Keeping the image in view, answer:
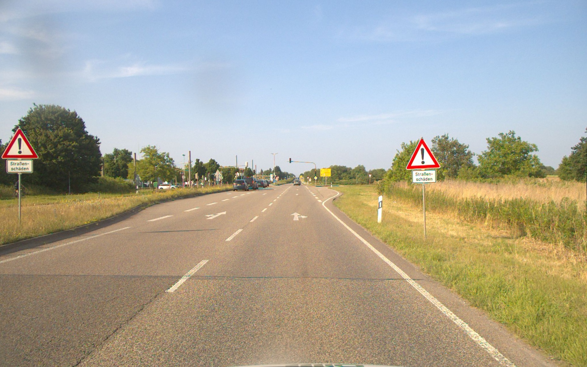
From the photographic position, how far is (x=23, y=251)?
33.1 feet

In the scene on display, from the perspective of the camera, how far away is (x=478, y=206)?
18805 millimetres

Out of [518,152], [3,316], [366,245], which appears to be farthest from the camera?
[518,152]

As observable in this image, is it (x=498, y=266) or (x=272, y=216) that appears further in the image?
(x=272, y=216)

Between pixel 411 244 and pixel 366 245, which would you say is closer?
pixel 411 244

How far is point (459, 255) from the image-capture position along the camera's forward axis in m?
9.50

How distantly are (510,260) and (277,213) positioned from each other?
14.1 meters

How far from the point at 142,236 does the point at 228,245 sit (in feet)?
9.75

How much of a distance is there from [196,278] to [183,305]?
64.9 inches

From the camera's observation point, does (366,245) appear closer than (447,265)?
No

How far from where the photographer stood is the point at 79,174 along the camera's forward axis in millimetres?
59966

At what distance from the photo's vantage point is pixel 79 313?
548cm

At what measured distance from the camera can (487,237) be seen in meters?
13.3

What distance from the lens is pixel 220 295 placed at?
6.47 meters

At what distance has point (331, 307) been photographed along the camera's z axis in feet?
19.4

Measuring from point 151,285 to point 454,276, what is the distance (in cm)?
445

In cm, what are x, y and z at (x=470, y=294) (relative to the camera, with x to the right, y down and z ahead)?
(225, 143, 646)

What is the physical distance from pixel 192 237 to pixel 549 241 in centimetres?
949

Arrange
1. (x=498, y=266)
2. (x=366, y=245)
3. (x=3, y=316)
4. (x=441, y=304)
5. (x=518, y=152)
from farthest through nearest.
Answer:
(x=518, y=152) → (x=366, y=245) → (x=498, y=266) → (x=441, y=304) → (x=3, y=316)

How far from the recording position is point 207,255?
985 centimetres

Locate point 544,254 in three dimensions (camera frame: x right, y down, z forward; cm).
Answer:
(546, 157, 1098)

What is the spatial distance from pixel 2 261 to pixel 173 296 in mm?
4593

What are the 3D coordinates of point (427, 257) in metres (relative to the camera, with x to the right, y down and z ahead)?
(2.39, 1.36, 9.15)
